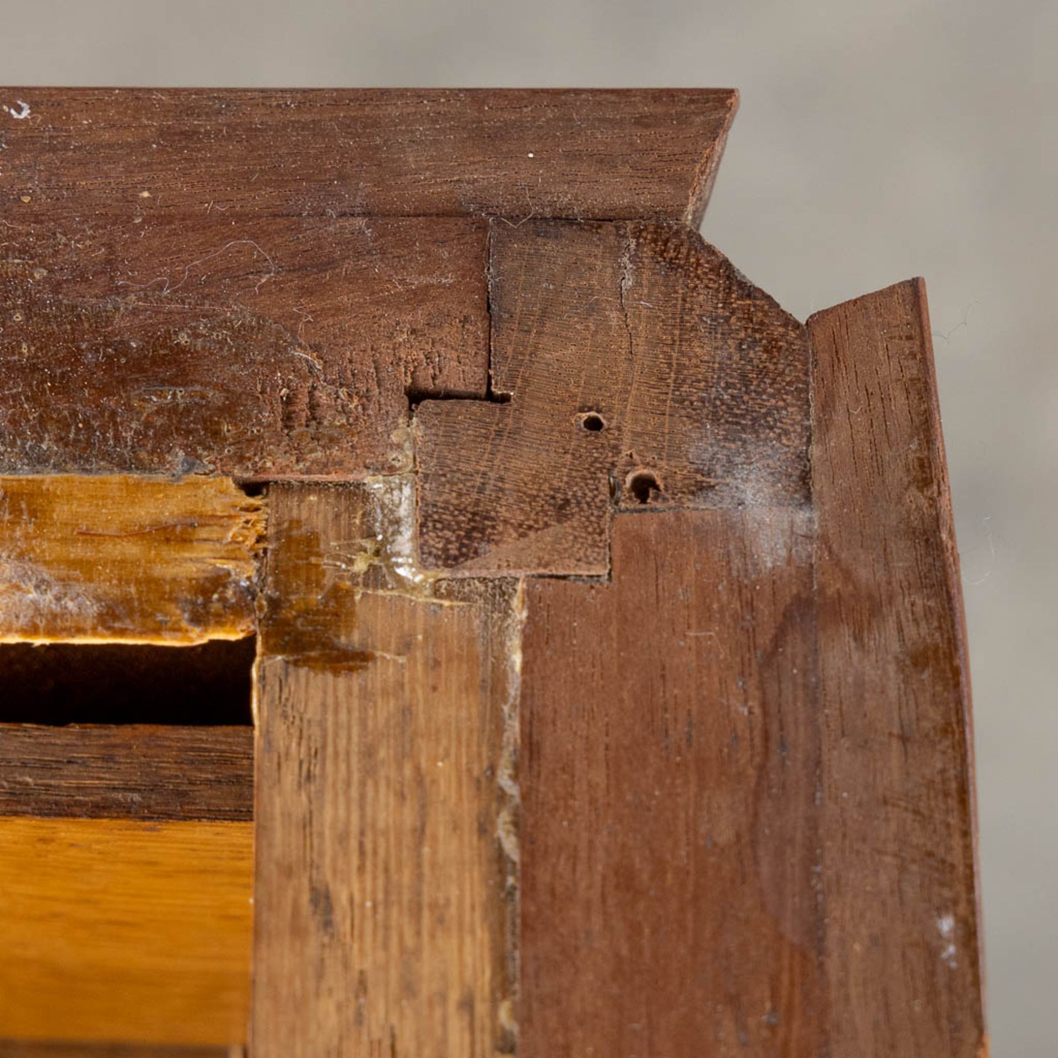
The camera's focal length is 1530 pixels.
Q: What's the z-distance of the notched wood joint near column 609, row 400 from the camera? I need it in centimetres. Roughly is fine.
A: It's 16 cm away.
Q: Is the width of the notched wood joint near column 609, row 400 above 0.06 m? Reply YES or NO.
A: NO
